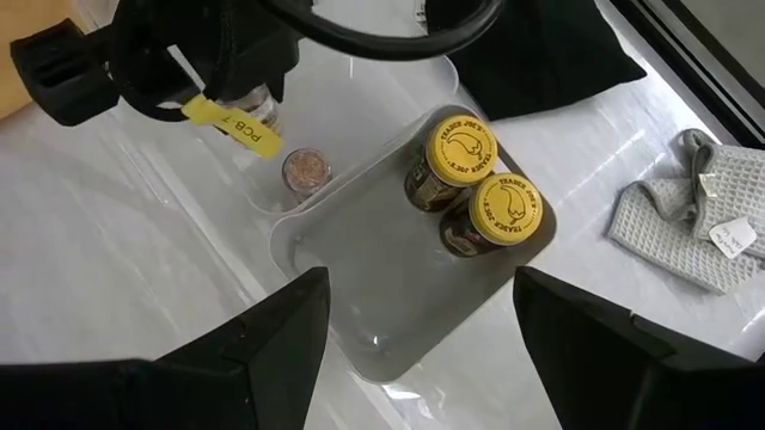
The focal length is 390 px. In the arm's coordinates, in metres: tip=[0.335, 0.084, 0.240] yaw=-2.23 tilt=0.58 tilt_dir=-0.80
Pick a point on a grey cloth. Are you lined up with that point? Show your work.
Grey cloth: pixel (667, 214)
Spot straight below the gripper: (376, 295)
Error right in the image ≈ 0.304 m
Error up in the image ≈ 0.084 m
Image right, in the arm's axes = (cos(yaw), sin(yaw)) = (cos(-2.23), sin(-2.23)) = (-0.612, -0.790)
Image up, in the arm's axes = (-sin(yaw), cos(yaw)) = (0.790, -0.612)
Move = error right × image right + error up × image up = 0.304 × (-0.612, -0.790) + 0.084 × (0.790, -0.612) = (-0.120, -0.292) m
Target = tip + move = (0.335, 0.084) + (-0.120, -0.292) = (0.215, -0.208) m
Distance to move = √((-0.120)² + (-0.292)²) = 0.316 m
Lined up (within 0.02 m)? 0.316 ≥ 0.02, so no
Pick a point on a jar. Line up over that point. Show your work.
Jar: pixel (456, 161)
Spot straight below the gripper: (376, 295)
Error right in the image ≈ 0.047 m
Error up in the image ≈ 0.087 m
Image right, in the arm's axes = (cos(yaw), sin(yaw)) = (cos(-2.23), sin(-2.23)) = (-0.612, -0.790)
Image up, in the arm's axes = (-sin(yaw), cos(yaw)) = (0.790, -0.612)
Move = error right × image right + error up × image up = 0.047 × (-0.612, -0.790) + 0.087 × (0.790, -0.612) = (0.040, -0.090) m
Target = tip + move = (0.335, 0.084) + (0.040, -0.090) = (0.375, -0.006) m
Distance to move = √(0.040² + (-0.090)²) = 0.098 m
Lined up before moving (within 0.02 m)? 0.098 ≥ 0.02, so no
